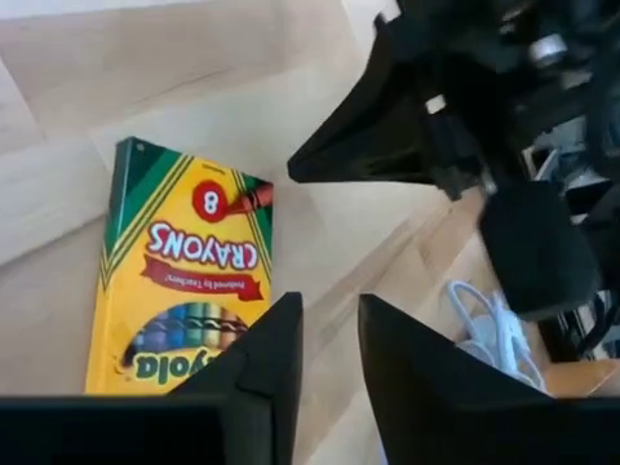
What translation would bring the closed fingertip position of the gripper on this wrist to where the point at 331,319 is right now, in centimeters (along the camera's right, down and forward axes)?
(0.6, 2.7, 11.7)

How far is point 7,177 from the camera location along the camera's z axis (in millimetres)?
132

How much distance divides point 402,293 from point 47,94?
0.730ft

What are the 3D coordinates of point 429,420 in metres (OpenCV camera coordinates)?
(0.018, 0.029, 0.065)

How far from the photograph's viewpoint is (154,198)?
0.16 meters

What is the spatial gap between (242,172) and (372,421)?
0.511ft

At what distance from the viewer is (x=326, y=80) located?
0.26 meters

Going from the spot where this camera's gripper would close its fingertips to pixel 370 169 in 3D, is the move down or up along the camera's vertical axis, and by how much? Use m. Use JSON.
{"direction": "up", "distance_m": 0.048}

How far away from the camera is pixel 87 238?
0.15 m

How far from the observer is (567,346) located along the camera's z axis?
1.438 ft

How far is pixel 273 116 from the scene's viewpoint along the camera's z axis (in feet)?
0.73

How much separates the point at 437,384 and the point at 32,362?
12.7 cm

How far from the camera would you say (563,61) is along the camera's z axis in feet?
0.44

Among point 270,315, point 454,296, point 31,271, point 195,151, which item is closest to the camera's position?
point 270,315

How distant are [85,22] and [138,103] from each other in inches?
1.40

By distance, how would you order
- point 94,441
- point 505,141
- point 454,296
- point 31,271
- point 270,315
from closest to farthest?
point 94,441
point 270,315
point 31,271
point 505,141
point 454,296

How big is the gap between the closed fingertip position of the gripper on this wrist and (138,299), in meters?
0.07

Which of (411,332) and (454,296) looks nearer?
(411,332)

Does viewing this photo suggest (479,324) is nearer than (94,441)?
No

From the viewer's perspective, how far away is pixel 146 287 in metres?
0.15

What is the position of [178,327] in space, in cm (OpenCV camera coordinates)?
(-4.9, 3.5, 15.3)

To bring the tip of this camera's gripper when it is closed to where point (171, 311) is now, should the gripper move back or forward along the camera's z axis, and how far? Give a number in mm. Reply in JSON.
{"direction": "forward", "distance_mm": 43}

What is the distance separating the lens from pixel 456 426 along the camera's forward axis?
5.6cm

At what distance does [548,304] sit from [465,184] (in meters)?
0.06

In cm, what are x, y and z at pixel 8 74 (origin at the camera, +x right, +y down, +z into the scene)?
(-10.3, -5.4, 13.8)

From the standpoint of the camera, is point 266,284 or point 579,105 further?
point 266,284

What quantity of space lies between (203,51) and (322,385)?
0.18m
